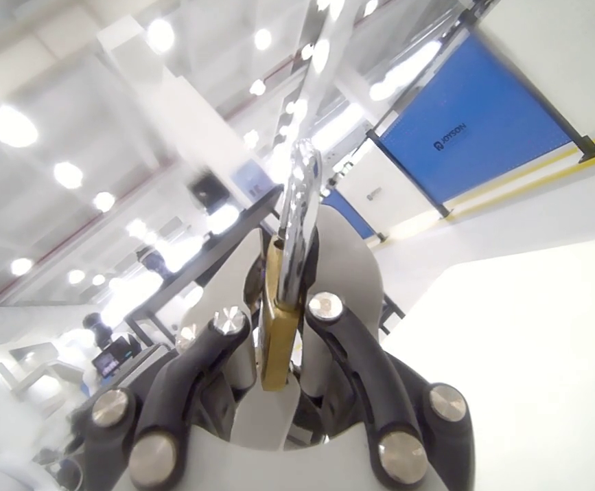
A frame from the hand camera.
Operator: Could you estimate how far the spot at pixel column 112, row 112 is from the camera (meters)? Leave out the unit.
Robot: 3.34
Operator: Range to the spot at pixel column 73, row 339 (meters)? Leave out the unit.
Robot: 5.29
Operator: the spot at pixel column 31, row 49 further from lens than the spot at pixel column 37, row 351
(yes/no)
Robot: no
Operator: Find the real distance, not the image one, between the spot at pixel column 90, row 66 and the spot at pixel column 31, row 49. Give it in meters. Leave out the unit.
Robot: 0.61
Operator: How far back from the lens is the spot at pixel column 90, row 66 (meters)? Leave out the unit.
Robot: 2.74
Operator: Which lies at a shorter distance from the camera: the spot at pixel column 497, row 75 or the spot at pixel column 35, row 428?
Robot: spot at pixel column 497, row 75
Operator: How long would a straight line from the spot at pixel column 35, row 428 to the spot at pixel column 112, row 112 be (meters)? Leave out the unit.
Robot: 4.28
